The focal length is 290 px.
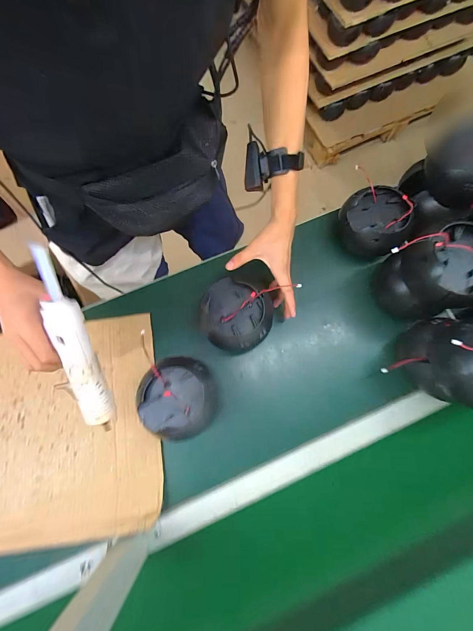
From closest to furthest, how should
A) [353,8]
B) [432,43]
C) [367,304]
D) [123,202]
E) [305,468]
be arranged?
1. [123,202]
2. [305,468]
3. [367,304]
4. [353,8]
5. [432,43]

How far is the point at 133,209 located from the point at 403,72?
5.317 feet

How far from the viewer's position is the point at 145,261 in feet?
2.045

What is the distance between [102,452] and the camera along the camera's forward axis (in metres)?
0.501

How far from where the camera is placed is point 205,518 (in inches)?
18.96

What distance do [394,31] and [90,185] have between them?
4.702 feet

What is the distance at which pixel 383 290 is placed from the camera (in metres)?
0.565

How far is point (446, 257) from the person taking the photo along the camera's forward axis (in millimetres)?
419

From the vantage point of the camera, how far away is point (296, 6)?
32.2cm

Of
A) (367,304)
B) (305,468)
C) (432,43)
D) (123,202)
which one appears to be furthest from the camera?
(432,43)

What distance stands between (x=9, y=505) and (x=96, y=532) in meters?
0.159

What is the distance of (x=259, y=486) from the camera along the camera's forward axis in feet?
1.619

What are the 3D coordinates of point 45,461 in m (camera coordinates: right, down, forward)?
(-0.330, 0.251, 0.495)

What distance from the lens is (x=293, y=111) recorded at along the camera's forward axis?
397 millimetres

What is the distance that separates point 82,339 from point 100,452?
0.267 meters

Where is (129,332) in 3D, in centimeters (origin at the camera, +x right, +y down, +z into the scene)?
(-20.8, 3.2, 55.4)

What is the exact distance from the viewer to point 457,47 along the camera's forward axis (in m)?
1.321

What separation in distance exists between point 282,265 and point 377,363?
262mm

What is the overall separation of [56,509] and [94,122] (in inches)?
22.51

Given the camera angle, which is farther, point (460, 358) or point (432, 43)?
point (432, 43)

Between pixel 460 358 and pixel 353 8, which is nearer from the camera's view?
pixel 460 358

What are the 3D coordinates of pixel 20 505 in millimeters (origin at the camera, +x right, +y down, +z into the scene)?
(-361, 317, 479)
